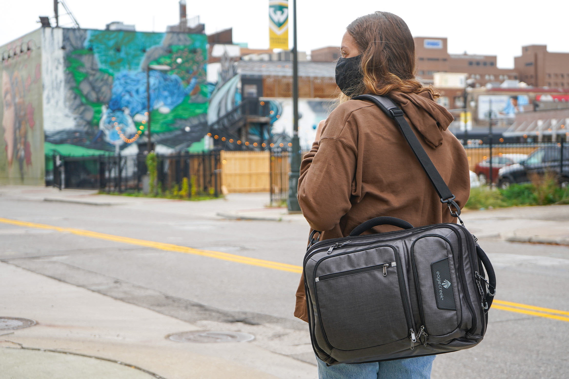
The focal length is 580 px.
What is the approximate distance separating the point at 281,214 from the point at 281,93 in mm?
33250

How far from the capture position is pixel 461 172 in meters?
2.18

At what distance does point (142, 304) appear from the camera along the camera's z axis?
6.40 meters

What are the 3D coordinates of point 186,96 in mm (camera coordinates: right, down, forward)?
(-7222, -6899, 43250)

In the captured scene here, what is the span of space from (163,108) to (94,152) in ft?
19.2

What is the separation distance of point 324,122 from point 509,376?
3000 mm

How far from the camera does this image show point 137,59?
4209 centimetres

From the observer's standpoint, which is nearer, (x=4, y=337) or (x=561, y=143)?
(x=4, y=337)

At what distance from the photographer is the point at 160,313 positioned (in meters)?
6.03

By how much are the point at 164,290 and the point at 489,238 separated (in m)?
7.64

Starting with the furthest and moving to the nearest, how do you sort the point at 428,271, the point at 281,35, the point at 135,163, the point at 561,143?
the point at 135,163 > the point at 561,143 > the point at 281,35 > the point at 428,271

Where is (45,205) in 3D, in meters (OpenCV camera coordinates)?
(-9.65, 0.64, 23.56)

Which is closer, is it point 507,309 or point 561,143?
point 507,309

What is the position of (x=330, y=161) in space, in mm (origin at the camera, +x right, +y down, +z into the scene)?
(149, -92, 1897)

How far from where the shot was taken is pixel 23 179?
140 ft

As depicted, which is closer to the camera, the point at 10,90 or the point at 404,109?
the point at 404,109

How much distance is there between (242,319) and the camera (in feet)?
19.1

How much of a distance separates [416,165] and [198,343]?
3457 mm

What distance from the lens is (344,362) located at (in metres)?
1.95

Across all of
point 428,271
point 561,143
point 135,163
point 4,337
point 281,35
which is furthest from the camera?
point 135,163

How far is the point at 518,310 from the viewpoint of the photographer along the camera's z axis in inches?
238

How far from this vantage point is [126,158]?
99.7 feet

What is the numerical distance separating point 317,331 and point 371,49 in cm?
100
